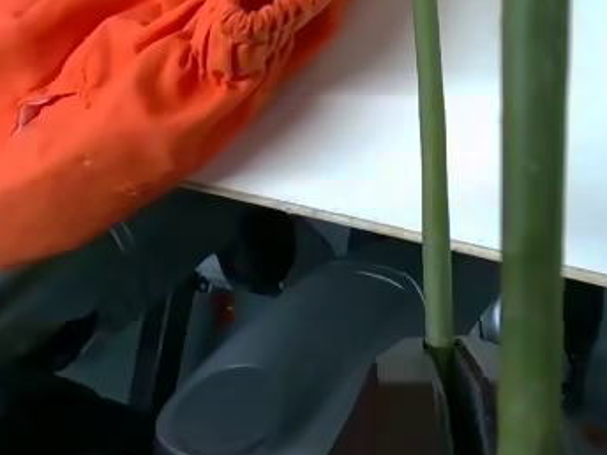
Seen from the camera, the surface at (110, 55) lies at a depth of 7.4 in.
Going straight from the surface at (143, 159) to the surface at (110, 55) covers 1.1 in.
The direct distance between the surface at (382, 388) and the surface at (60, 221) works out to 6.3 in.
